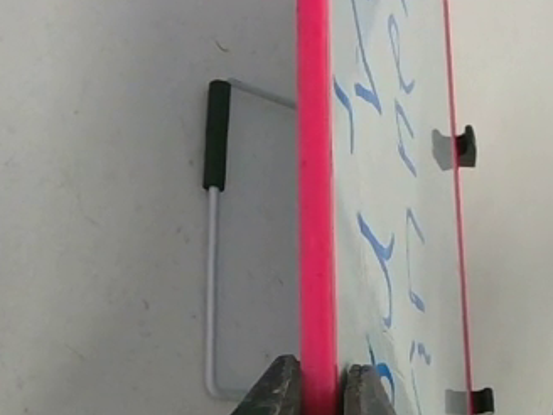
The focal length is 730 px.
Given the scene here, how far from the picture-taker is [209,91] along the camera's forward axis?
35.6cm

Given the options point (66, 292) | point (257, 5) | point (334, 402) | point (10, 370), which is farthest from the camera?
point (257, 5)

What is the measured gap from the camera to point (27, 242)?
0.939ft

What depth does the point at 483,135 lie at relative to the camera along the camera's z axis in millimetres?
487

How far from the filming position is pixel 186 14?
0.363m

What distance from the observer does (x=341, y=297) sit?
142 mm

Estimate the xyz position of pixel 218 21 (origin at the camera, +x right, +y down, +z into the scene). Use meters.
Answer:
(-0.027, -0.090, 0.374)

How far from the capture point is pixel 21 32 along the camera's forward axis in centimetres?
30.9

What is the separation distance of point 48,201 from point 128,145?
46 millimetres

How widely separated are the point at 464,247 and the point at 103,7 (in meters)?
0.246

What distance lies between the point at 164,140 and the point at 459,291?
196mm

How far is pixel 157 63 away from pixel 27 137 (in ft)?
0.242

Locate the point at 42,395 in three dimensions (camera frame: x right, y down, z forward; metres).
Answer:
(-0.086, 0.070, 0.273)

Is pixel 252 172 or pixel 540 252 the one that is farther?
pixel 540 252

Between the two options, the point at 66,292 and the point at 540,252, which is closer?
the point at 66,292

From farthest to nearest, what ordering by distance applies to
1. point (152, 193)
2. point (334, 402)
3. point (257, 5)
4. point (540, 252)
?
1. point (540, 252)
2. point (257, 5)
3. point (152, 193)
4. point (334, 402)

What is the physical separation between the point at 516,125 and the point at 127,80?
0.979ft

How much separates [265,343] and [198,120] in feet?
0.353

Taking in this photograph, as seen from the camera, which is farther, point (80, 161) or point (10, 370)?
point (80, 161)

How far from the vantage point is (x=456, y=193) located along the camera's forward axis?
44.1cm

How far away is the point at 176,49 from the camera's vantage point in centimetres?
35.4

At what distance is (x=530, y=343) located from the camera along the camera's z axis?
463 millimetres

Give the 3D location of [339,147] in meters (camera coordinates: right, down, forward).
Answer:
(0.014, -0.012, 0.157)
